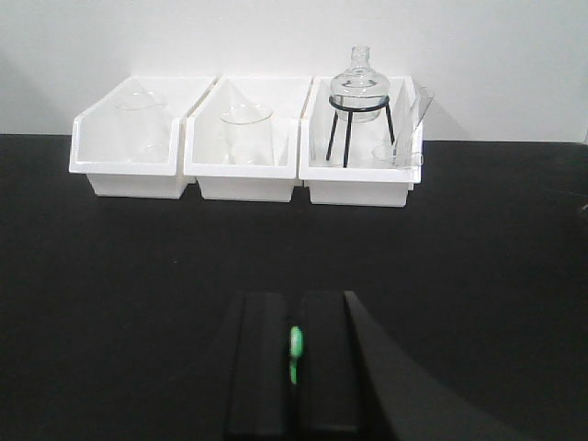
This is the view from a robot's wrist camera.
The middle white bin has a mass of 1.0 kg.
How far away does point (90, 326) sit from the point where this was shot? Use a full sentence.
The camera's distance to point (90, 326) comes out to 46.1 cm.
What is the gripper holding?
A small green object shows between its dark fingers, but it's unclear what it is or whether it's held.
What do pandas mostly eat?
Bamboo
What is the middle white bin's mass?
1.0 kg
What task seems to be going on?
It looks like clear containers are being sorted into or taken from bins, though the exact task isn't certain.
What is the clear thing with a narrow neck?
A clear bottle or jar
